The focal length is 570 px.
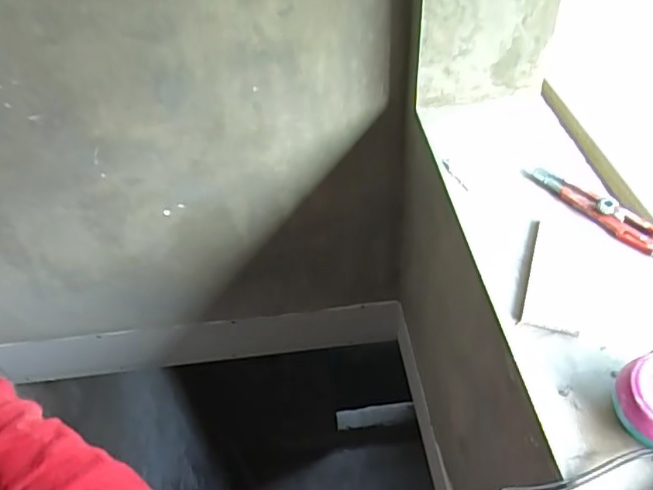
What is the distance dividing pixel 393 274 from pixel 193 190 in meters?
0.479

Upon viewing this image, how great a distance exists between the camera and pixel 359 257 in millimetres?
1198

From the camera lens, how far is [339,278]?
48.65 inches

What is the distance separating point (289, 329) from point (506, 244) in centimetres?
77.7

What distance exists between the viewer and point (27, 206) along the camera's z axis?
3.207ft

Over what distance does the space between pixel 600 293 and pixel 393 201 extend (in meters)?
0.532

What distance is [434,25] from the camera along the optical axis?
2.514 ft

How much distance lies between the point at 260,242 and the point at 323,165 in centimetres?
22.1

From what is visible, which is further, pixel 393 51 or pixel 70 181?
pixel 70 181

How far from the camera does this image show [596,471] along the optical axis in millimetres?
456

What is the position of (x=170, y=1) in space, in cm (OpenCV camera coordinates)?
(-19.8, -30.8, 72.6)

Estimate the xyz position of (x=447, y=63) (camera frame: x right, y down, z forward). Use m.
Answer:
(0.170, -0.255, 0.807)

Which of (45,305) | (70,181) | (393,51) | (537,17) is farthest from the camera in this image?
(45,305)

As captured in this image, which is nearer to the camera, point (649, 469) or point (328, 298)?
point (649, 469)

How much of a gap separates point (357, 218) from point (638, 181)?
565 millimetres

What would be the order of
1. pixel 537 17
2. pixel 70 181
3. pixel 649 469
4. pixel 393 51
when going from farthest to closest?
1. pixel 70 181
2. pixel 393 51
3. pixel 537 17
4. pixel 649 469

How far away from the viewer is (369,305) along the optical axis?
4.291ft

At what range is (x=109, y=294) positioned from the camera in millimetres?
1203

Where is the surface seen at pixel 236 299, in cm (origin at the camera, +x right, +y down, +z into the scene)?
(-19.5, 11.9, 124.8)

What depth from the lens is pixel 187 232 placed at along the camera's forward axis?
1.072m

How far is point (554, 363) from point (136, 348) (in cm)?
104.9

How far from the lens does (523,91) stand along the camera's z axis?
0.854 metres

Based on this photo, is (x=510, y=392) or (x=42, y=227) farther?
(x=42, y=227)
